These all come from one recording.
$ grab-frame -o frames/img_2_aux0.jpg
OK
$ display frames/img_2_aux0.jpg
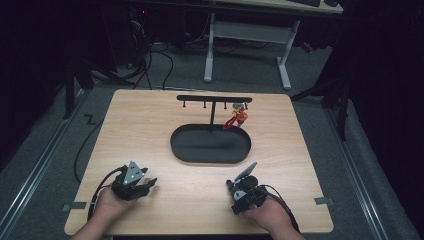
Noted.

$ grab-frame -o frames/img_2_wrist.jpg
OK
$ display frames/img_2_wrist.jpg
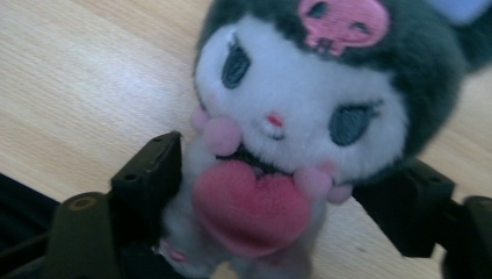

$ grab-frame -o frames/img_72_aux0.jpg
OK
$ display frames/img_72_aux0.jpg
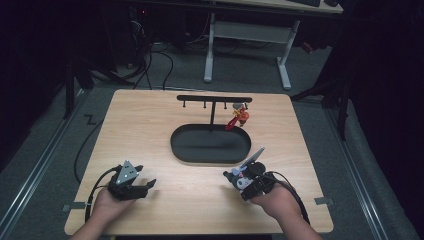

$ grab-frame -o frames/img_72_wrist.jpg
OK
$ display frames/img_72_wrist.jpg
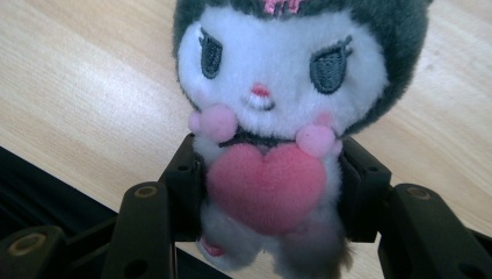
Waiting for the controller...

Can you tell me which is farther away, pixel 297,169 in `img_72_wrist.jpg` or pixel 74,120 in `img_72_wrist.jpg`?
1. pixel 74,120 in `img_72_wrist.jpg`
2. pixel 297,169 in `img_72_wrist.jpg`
1.

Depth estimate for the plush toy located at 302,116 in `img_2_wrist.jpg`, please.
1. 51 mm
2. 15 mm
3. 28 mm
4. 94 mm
1.

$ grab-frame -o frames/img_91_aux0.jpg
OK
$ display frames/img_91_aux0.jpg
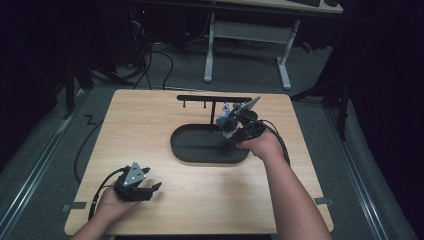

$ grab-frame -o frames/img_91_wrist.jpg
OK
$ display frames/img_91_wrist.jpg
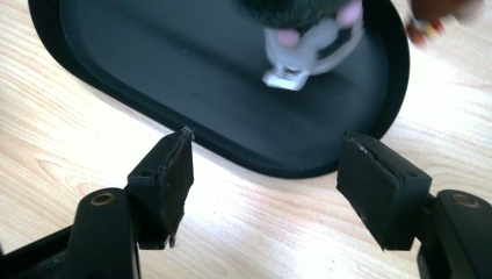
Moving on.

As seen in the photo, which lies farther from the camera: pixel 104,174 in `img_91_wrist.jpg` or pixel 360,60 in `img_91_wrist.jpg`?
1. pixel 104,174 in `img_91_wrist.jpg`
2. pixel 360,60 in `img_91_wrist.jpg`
1.

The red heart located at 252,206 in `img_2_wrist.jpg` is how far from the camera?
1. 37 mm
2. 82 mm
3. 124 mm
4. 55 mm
4.

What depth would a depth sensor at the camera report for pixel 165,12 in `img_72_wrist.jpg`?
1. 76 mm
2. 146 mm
2.

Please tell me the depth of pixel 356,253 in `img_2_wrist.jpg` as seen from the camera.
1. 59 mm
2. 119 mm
2.

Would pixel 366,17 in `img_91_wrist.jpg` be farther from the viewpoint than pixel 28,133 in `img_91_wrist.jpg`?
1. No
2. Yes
1.

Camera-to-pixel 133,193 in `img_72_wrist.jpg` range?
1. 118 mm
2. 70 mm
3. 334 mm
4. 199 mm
2.

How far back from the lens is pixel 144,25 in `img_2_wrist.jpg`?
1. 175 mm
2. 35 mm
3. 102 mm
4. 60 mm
3.

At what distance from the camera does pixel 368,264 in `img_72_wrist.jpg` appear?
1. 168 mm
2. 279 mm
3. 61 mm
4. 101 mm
1.

